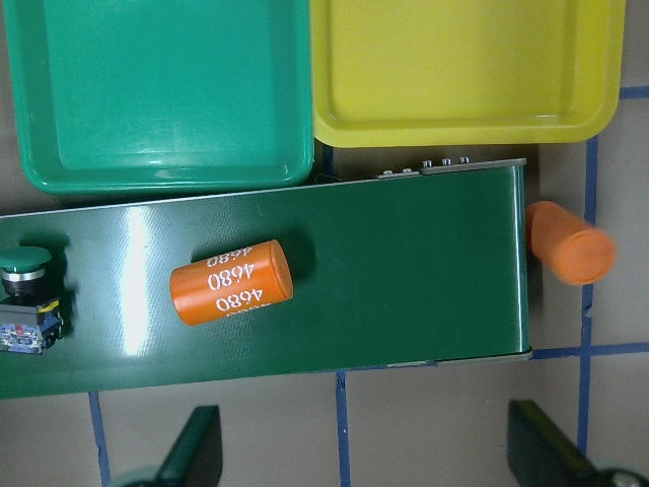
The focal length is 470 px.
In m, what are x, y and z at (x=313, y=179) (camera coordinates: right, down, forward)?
(-0.012, -0.058, 0.427)

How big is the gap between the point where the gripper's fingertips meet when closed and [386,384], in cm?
31.3

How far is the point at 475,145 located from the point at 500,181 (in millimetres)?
72

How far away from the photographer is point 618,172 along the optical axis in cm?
42.5

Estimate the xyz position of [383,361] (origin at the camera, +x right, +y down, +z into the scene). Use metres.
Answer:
(0.046, 0.095, 0.379)

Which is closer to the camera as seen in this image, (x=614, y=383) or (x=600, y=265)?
(x=600, y=265)

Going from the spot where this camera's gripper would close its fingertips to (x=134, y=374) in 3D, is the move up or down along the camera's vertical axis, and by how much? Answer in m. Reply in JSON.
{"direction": "down", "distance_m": 0.049}

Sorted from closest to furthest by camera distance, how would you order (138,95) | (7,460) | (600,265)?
(600,265) → (138,95) → (7,460)

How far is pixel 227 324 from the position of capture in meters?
0.379

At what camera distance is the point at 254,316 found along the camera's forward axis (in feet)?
1.240

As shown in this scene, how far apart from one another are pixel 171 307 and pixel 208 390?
12.4 centimetres

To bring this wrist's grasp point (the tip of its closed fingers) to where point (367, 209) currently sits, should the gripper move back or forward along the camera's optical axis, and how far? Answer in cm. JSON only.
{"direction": "forward", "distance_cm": 20.3}

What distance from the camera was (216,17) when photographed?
15.81 inches

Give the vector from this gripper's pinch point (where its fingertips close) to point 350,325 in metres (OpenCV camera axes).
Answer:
(0.007, 0.007, 0.216)

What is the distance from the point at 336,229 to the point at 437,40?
19.1cm

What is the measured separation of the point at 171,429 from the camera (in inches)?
18.44

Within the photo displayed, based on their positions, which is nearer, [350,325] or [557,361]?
[350,325]

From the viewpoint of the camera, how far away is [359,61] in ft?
1.342

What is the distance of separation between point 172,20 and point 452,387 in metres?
0.421

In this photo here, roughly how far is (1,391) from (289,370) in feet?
0.776

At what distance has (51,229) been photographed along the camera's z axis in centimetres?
36.6

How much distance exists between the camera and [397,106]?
0.415 meters

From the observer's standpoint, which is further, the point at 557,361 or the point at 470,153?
the point at 557,361

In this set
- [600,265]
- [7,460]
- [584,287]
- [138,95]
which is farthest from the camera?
[7,460]

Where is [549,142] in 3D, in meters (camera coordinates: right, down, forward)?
(0.186, -0.084, 0.394)

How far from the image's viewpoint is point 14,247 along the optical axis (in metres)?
0.367

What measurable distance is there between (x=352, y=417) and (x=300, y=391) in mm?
58
